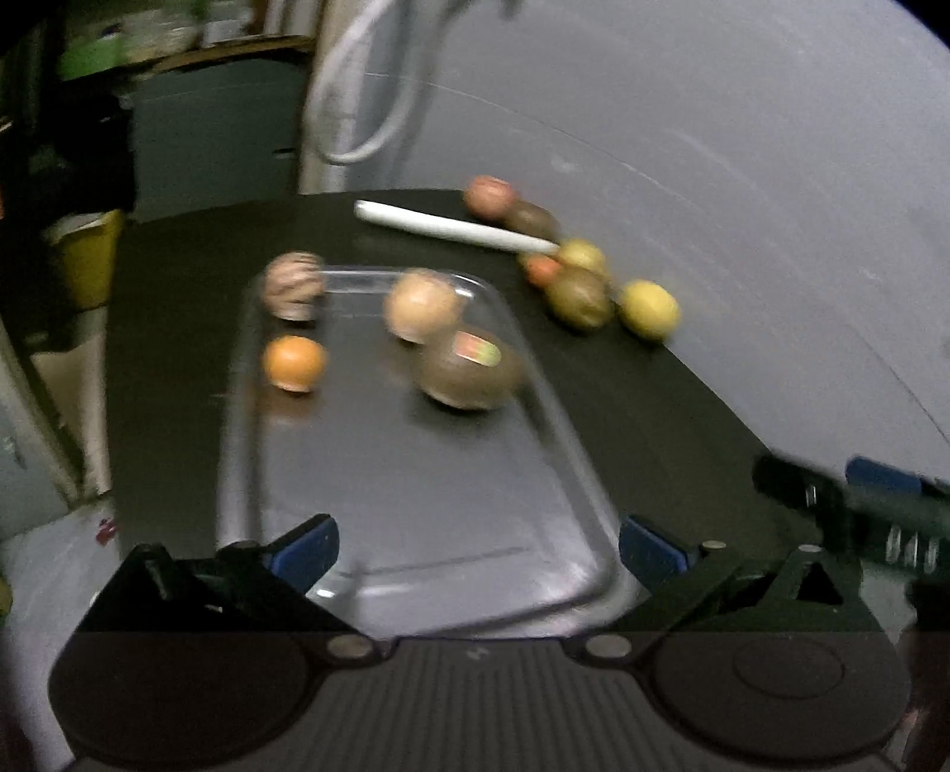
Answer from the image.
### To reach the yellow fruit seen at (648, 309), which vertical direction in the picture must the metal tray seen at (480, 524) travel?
Up

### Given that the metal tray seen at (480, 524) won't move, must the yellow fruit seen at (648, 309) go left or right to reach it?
Left

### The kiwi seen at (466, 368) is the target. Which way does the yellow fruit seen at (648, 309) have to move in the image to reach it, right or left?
Left

